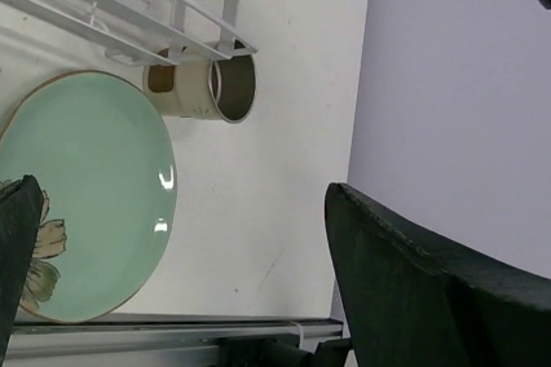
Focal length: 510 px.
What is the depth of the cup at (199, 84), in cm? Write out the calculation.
Actual size ≈ 5.0 cm
Opposite edges: (199, 61), (199, 118)
Size in the image = 118 - 61 = 57 px
Distance from the camera = focal length · actual size / size in the image = 510 · 5.0 / 57 = 44.7 cm
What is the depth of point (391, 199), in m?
0.90
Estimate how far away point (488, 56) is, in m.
0.87
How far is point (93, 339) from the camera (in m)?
0.43
